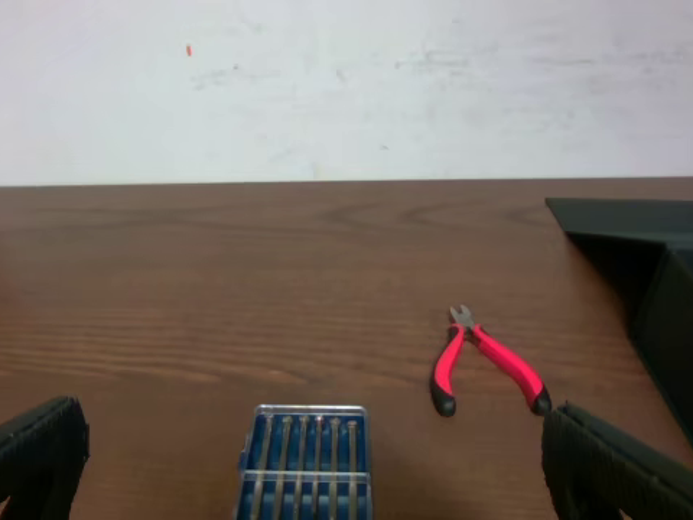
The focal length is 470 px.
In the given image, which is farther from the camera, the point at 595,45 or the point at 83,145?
the point at 83,145

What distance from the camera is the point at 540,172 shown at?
1.985ft

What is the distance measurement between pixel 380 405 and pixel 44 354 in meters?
0.262

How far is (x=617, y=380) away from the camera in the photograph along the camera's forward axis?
1.057 ft

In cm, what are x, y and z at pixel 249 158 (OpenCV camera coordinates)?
(-12.8, -13.3, 60.8)

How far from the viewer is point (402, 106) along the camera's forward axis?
56.7 centimetres

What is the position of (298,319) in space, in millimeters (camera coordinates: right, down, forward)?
(-40, 49, 381)

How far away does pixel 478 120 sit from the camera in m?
0.572

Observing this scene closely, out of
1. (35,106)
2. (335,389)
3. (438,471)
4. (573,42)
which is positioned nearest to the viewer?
(438,471)

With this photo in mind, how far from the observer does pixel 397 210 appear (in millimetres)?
546

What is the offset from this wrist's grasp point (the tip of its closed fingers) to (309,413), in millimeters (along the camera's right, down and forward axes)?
(-16, 62, 195)

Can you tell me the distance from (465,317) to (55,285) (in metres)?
0.376

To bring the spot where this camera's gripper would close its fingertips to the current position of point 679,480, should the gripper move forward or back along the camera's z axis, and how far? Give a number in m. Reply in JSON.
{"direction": "back", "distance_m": 0.029}

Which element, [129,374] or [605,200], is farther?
[605,200]

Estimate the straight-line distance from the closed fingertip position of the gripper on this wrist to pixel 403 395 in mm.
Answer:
230

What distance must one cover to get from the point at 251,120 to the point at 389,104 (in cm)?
17.1

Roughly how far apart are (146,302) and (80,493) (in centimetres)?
18.1

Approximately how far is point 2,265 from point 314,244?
0.326 metres

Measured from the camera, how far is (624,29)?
1.696 ft

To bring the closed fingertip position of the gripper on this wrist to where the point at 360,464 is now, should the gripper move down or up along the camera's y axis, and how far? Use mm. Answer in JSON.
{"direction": "down", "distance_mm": 81}

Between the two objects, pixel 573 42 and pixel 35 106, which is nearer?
pixel 573 42

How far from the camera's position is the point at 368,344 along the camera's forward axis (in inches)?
14.03

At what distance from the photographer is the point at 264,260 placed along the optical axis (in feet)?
1.514

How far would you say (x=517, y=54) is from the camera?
53.3cm

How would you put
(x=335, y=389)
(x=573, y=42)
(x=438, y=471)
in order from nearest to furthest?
1. (x=438, y=471)
2. (x=335, y=389)
3. (x=573, y=42)

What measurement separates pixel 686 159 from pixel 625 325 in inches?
13.43

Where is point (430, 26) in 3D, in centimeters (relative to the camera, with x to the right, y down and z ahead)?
(9.2, -25.7, 52.1)
